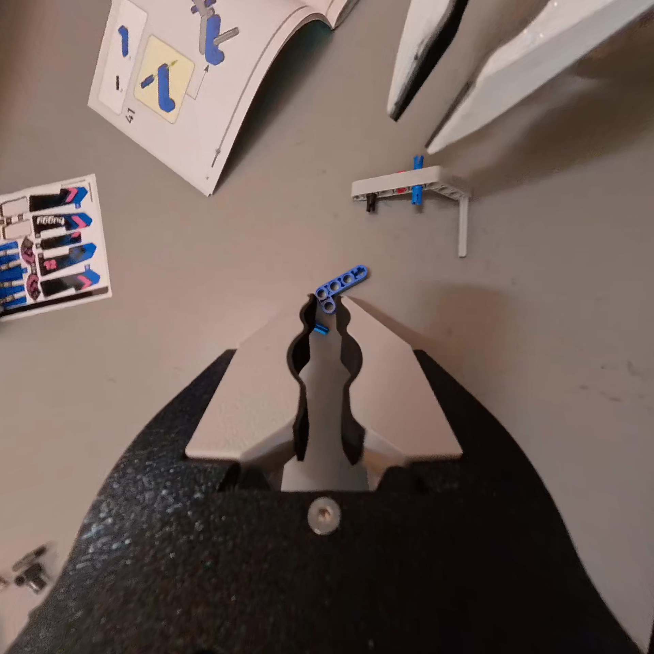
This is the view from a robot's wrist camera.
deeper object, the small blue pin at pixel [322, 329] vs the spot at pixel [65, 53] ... the spot at pixel [65, 53]
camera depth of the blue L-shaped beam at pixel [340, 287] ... 15 cm
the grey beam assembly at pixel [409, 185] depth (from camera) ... 14 cm
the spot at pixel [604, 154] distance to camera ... 15 cm
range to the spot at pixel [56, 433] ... 16 cm
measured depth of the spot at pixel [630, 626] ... 13 cm
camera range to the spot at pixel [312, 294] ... 14 cm
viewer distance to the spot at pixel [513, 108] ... 15 cm
